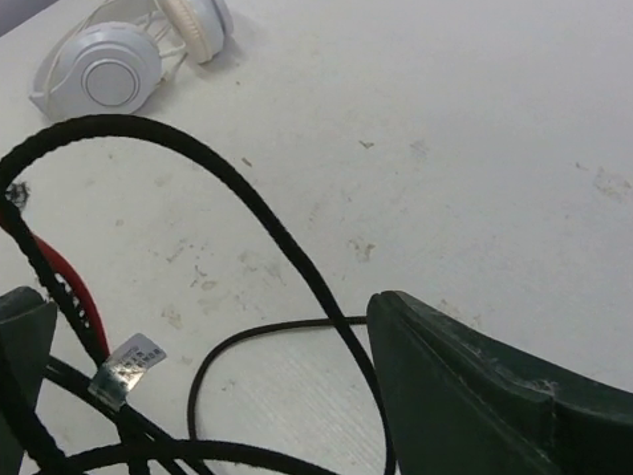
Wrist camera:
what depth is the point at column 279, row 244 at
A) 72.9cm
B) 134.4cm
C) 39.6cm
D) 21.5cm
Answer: C
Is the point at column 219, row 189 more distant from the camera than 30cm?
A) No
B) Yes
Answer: B
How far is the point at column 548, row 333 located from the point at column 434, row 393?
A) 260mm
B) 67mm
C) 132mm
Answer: A
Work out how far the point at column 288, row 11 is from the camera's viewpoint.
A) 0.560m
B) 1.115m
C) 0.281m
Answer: A
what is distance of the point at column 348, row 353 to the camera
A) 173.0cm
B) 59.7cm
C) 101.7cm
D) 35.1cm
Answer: D
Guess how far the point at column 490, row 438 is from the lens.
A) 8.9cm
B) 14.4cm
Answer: A
